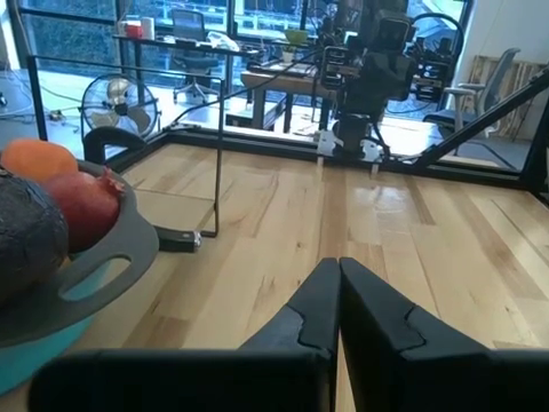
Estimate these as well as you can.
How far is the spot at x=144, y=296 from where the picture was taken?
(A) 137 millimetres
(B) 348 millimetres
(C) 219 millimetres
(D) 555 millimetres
(B) 348 millimetres

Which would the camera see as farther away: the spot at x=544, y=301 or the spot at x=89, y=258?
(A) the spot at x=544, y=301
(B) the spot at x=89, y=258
(A) the spot at x=544, y=301

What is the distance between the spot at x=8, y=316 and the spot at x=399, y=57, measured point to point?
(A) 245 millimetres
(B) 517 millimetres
(B) 517 millimetres

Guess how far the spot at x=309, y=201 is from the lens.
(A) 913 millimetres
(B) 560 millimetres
(B) 560 millimetres

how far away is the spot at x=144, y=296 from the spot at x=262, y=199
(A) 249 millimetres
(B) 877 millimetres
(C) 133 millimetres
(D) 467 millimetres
(A) 249 millimetres

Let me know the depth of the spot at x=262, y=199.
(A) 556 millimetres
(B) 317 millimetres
(A) 556 millimetres

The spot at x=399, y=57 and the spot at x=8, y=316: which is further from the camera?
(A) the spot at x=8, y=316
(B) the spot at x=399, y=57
(B) the spot at x=399, y=57

